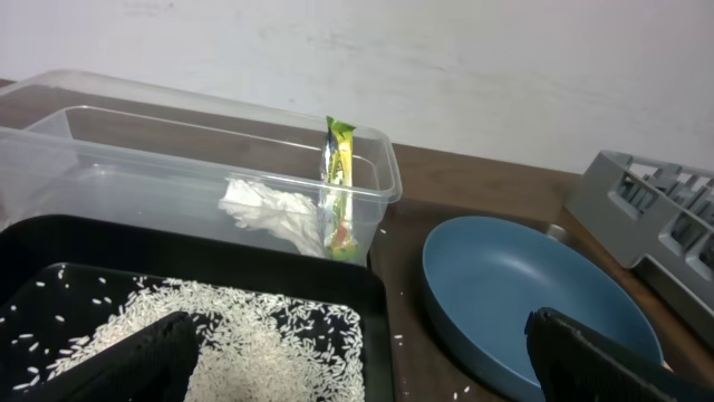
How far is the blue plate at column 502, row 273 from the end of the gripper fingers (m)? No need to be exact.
about 0.33 m
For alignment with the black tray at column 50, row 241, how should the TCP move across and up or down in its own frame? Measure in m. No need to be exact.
0.23 m left, then 0.07 m down
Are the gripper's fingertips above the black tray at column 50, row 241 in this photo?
no
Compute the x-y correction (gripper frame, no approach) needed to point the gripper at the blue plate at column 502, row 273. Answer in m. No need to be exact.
0.15 m right, then 0.16 m down
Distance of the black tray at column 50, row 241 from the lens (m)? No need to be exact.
about 0.26 m
